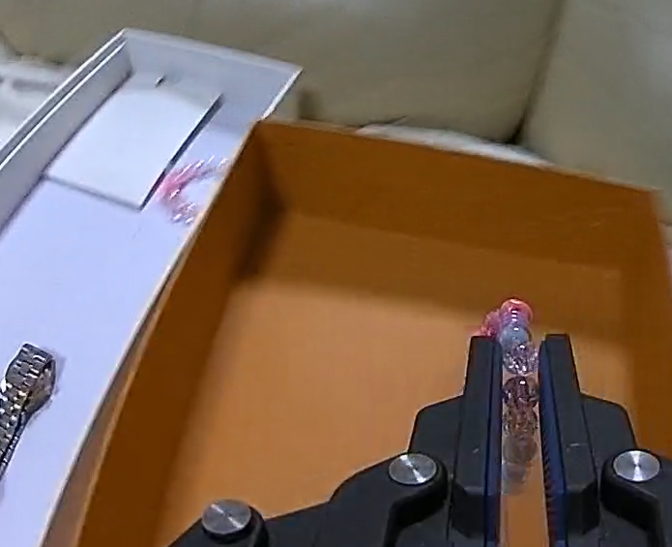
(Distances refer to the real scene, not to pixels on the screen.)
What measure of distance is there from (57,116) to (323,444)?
0.799 ft

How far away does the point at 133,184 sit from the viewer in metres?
0.325

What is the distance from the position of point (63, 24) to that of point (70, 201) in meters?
0.178

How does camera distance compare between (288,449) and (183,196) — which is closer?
(288,449)

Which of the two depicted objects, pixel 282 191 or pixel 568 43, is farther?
pixel 568 43

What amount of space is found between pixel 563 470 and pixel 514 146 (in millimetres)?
359

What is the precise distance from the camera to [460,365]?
0.262 metres

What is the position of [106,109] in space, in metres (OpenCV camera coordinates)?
(-0.156, -0.099, 0.362)

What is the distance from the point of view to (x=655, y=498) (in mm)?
62

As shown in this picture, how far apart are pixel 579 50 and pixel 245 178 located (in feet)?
0.777

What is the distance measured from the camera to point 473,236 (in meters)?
0.300

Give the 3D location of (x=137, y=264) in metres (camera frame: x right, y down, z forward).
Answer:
(-0.103, -0.002, 0.296)

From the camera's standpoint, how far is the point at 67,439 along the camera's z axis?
237mm

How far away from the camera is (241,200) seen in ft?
0.901

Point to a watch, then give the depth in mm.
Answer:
(18, 398), 236 mm

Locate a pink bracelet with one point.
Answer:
[188, 190]

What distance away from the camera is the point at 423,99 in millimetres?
374

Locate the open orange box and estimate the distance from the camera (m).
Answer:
(337, 311), 0.281 m

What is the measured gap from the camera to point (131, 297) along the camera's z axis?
0.284 m

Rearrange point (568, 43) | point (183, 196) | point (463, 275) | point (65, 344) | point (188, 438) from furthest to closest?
1. point (568, 43)
2. point (183, 196)
3. point (463, 275)
4. point (65, 344)
5. point (188, 438)
